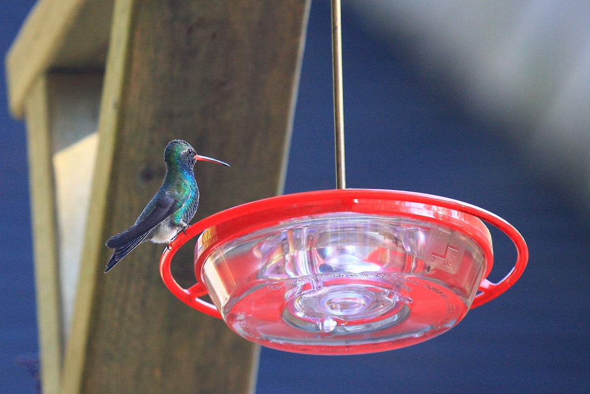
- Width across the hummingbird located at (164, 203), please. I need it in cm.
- 2.4 cm
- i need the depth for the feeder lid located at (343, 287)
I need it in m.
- 0.653 m
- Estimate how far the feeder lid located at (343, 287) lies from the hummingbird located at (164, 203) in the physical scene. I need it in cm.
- 11.2 cm
